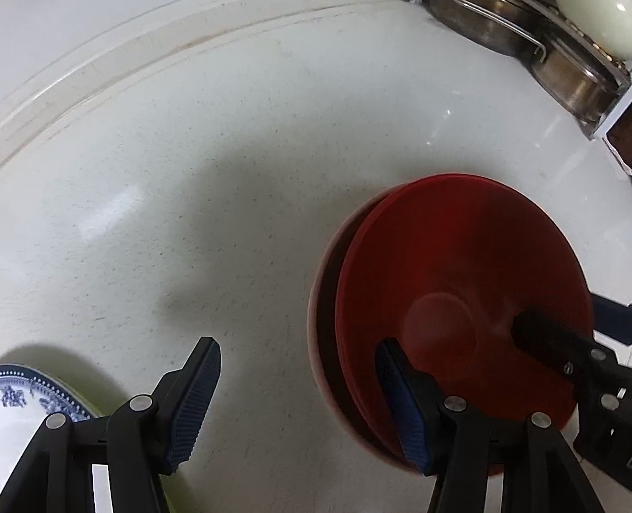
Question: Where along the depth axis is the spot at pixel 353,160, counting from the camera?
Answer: roughly 0.219 meters

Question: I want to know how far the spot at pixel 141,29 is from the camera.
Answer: roughly 0.225 meters

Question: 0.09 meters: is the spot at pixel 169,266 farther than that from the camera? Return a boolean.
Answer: true

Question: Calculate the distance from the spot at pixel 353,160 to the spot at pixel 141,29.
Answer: roughly 0.270 meters

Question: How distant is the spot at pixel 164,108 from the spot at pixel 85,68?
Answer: roughly 0.120 meters

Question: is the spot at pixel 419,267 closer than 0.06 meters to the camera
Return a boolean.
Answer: false

